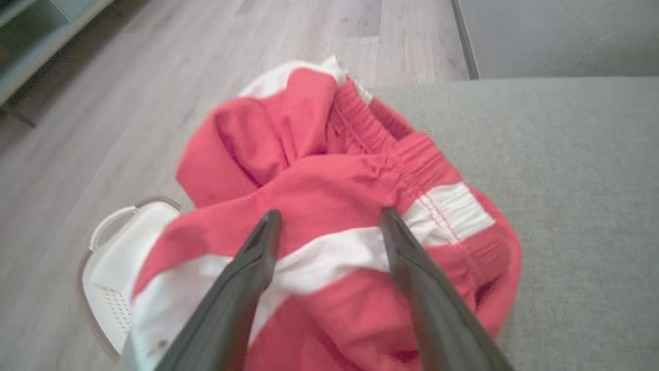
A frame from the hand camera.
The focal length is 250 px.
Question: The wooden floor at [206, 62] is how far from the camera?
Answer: 106.0 centimeters

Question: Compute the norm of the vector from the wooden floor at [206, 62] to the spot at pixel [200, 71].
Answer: 6.1 centimeters

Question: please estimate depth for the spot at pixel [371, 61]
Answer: 89.7 centimeters

